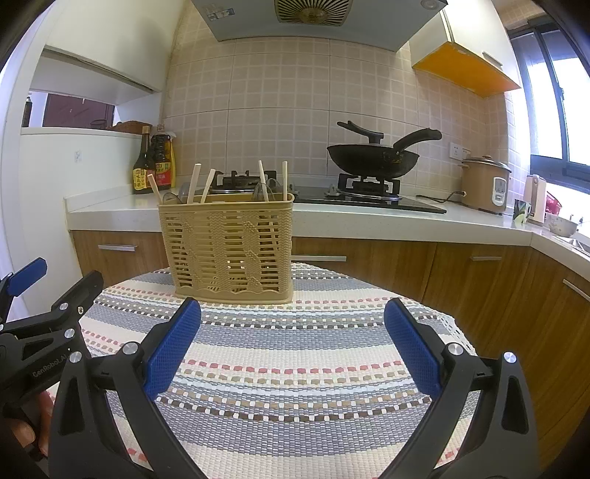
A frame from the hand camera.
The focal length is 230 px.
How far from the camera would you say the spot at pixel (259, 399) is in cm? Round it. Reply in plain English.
From the lens, the spot at pixel (259, 399) is about 17 centimetres away.
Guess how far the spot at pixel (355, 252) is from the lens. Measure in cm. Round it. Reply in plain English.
The spot at pixel (355, 252) appears at a camera distance of 45 centimetres.
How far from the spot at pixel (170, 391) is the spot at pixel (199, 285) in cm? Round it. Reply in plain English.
The vector from the spot at pixel (199, 285) to the spot at pixel (170, 391) has a length of 17 centimetres.
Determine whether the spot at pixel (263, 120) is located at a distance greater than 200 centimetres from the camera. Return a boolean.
false
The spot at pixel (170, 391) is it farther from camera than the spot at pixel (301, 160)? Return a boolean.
false
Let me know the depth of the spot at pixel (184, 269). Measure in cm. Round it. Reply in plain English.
The distance between the lens and the spot at pixel (184, 269) is 30 centimetres.
